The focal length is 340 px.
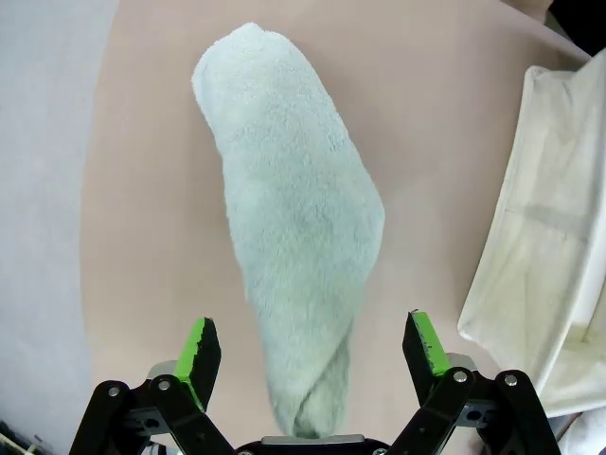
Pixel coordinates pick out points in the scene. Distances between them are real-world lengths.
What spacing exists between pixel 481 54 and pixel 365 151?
0.144m

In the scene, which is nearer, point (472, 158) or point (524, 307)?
point (524, 307)

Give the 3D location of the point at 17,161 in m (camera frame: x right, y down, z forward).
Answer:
(-1.281, -0.317, 1.136)

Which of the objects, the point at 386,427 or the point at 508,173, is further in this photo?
the point at 386,427

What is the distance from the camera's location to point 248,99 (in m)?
0.195

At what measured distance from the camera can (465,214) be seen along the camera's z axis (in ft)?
0.938

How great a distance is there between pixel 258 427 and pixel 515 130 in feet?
1.378

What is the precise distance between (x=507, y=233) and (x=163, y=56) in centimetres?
34.0

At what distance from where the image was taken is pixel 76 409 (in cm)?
149.0

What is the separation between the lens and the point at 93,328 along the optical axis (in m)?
0.330

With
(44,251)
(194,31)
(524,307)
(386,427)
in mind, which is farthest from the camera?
(44,251)

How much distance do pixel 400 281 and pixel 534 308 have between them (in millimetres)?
126

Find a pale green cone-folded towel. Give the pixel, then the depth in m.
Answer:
(294, 219), 0.162 m

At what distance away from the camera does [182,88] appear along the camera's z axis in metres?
0.263

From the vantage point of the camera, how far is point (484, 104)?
10.20 inches

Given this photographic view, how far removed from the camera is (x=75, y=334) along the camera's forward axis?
1.346 m

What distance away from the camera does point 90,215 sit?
294mm

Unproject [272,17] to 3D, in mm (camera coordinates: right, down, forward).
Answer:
(-25, -179, 246)
